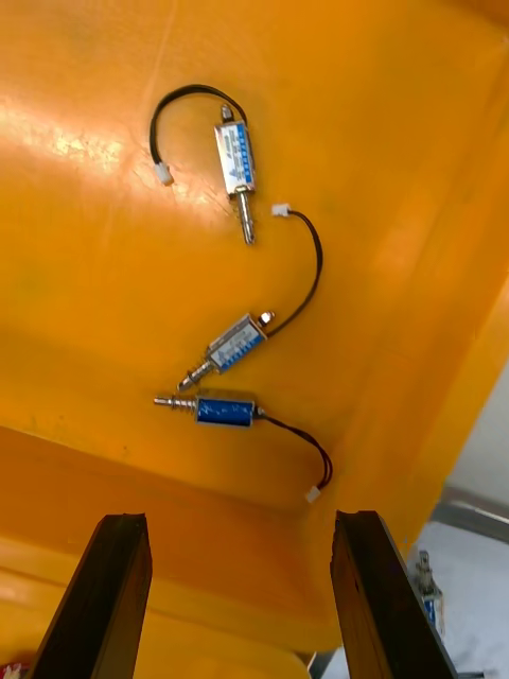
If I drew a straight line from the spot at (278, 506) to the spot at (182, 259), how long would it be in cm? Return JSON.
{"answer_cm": 14.8}
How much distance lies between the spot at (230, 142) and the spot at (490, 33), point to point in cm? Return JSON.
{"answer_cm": 13.0}
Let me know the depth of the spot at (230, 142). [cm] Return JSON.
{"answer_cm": 18.2}
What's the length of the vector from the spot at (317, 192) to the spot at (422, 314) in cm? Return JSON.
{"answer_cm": 7.6}
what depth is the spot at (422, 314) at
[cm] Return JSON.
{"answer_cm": 19.3}
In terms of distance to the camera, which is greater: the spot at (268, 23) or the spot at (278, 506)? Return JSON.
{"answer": "spot at (278, 506)"}
